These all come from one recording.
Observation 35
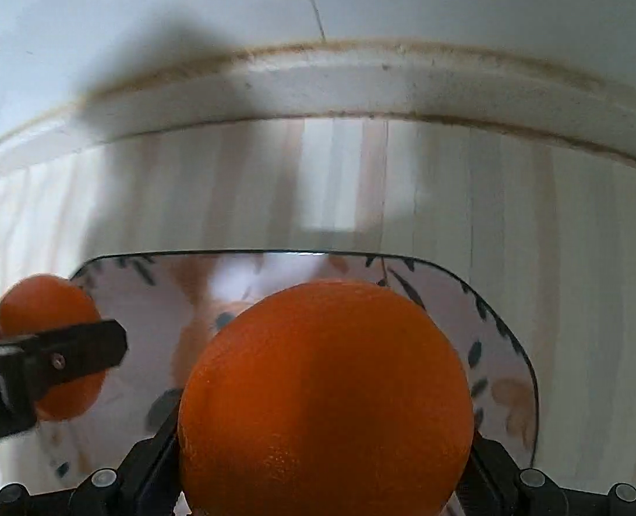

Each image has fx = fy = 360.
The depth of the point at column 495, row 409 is 12.7 cm.
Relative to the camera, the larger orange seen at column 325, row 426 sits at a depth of 6.7 cm.
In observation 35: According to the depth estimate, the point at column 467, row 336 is 13.5 cm from the camera.
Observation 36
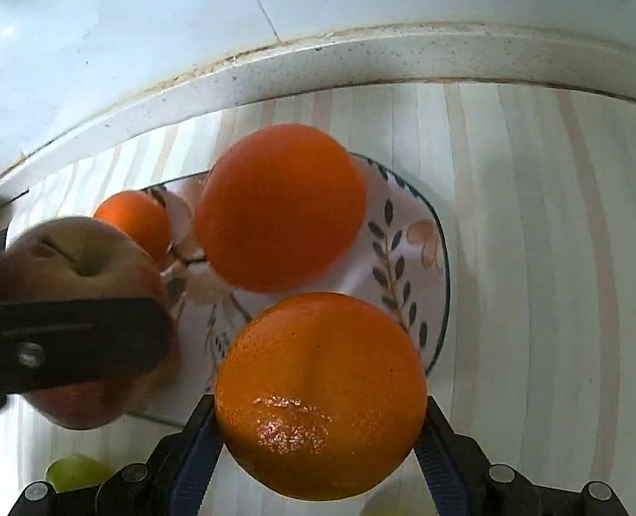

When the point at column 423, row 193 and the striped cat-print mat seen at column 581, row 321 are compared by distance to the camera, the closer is the striped cat-print mat seen at column 581, row 321.
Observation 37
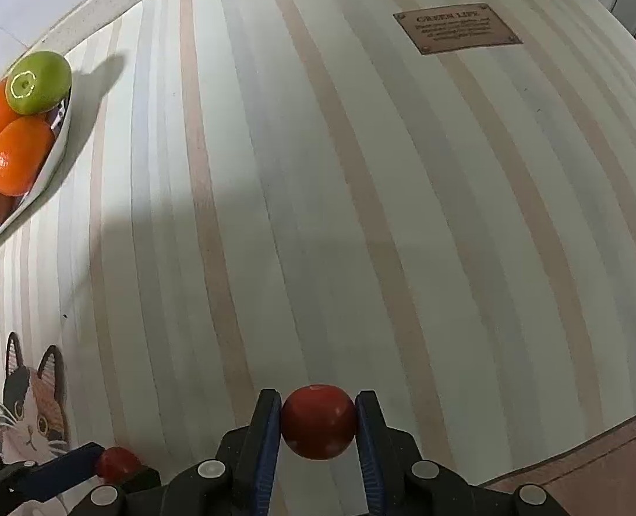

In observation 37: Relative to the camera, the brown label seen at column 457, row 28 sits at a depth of 19.2 cm.
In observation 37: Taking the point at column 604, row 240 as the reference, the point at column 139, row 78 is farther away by 10.0 cm.
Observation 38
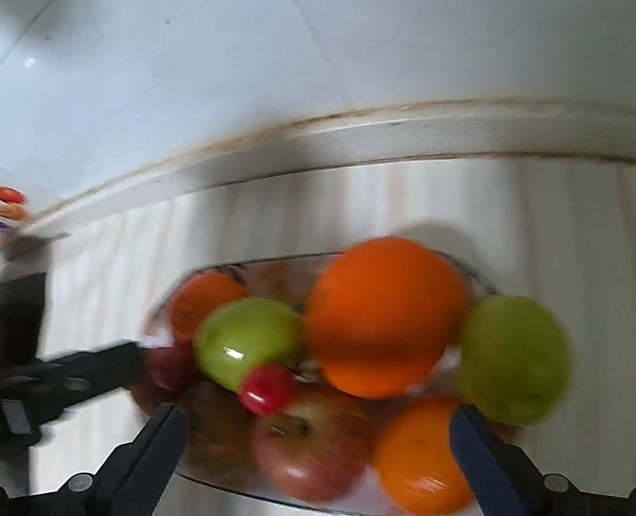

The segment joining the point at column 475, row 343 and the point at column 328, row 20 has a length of 18.3 cm.
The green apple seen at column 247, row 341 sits 17.2 cm from the camera.
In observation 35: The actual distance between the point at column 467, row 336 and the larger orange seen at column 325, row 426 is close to 9.0 cm.
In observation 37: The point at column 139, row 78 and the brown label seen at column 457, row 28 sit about 23.8 cm from each other.
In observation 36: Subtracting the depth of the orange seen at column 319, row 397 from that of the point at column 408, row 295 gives 8.9 cm.
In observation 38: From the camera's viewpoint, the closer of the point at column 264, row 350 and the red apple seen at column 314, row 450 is the red apple seen at column 314, row 450.
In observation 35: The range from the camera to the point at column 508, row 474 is 6.5 cm.
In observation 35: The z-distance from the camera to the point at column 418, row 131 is 18.2 cm.
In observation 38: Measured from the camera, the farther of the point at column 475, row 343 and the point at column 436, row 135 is the point at column 436, row 135.
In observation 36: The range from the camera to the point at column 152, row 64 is 24.9 cm.
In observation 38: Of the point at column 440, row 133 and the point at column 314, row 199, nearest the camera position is the point at column 440, row 133.
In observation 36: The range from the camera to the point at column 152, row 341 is 7.9 cm.
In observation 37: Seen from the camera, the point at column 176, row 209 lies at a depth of 19.6 cm.
